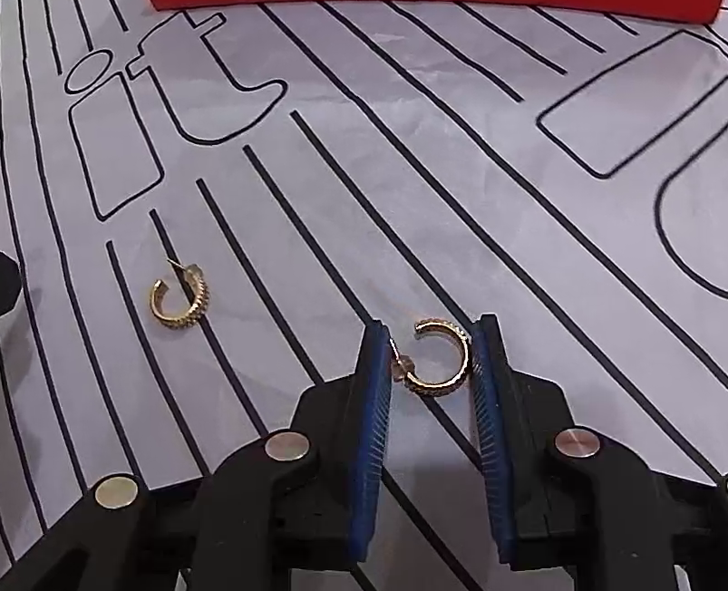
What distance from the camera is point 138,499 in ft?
0.230

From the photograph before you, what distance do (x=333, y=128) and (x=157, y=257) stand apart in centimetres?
6.8

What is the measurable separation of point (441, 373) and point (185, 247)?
0.277 ft

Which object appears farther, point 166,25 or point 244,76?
point 166,25

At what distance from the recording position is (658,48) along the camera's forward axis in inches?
6.15

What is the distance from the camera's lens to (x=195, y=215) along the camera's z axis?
16.6 centimetres

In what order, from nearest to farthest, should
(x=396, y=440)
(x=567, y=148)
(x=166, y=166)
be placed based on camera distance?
1. (x=396, y=440)
2. (x=567, y=148)
3. (x=166, y=166)

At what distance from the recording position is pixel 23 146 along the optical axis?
20.5cm

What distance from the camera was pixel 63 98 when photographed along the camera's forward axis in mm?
212

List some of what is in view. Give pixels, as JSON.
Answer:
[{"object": "gold hoop earring", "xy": [431, 387]}]

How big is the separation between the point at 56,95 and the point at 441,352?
204mm

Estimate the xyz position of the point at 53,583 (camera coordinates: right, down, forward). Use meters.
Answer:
(-0.040, 0.038, 0.057)

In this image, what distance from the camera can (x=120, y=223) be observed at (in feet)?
0.566

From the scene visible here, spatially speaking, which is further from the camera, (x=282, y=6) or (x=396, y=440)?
(x=282, y=6)

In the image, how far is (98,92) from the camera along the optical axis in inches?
8.17

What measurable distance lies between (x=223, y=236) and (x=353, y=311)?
0.155 ft

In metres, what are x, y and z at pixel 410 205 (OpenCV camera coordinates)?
(0.013, -0.025, 0.152)

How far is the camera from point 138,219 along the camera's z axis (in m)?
0.171
